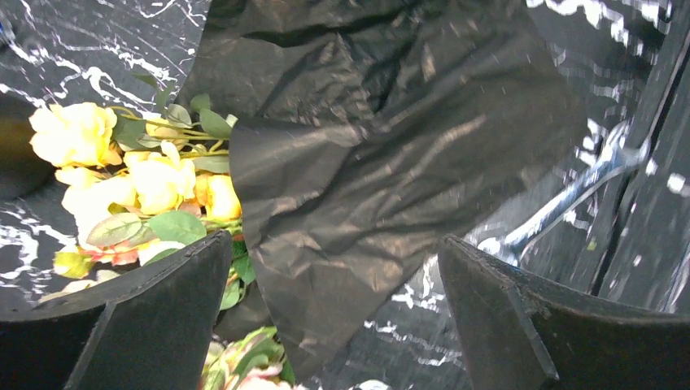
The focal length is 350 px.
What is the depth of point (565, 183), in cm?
35.2
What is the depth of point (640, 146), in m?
0.356
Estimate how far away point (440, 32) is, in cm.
33.8
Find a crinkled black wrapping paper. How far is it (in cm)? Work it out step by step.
Position in the image: (406, 107)
Endpoints: (240, 197), (552, 64)
Apparent span = sqrt((552 - 240)**2 + (197 - 64)**2) = 339 px
Actual span ~ 30.1 cm
Depth = focal length * actual span / apparent span = 350 * 30.1 / 339 = 31.1 cm
